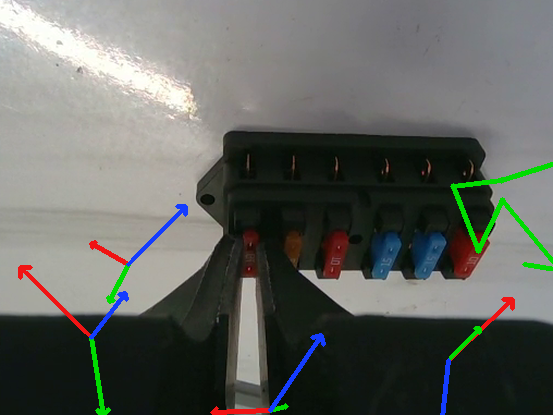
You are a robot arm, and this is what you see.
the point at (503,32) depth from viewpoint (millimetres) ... 131
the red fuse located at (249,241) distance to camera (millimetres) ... 134
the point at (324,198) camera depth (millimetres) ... 142
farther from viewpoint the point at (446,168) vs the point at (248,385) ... point at (248,385)
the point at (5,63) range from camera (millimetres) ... 127
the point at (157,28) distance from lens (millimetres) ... 123
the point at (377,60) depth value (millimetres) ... 134
